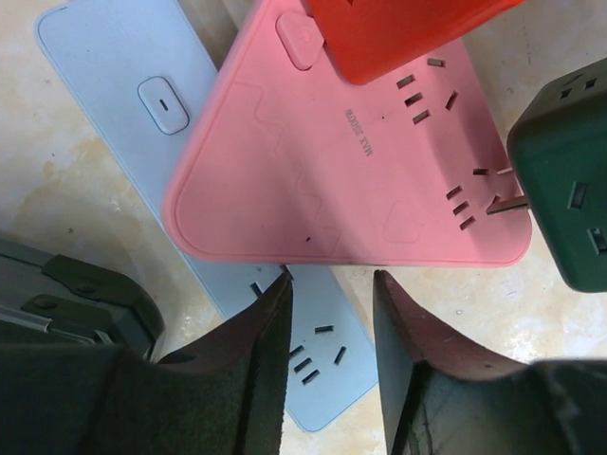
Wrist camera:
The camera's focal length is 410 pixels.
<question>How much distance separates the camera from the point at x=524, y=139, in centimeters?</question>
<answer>10.4 cm.</answer>
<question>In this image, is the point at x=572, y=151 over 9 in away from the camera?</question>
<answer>No</answer>
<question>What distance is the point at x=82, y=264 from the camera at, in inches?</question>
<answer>Estimated at 6.5 in.</answer>
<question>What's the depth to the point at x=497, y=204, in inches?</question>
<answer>About 5.5 in.</answer>
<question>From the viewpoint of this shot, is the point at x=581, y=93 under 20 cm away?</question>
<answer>Yes</answer>
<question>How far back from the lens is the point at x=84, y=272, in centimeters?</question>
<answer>Its depth is about 16.0 cm.</answer>
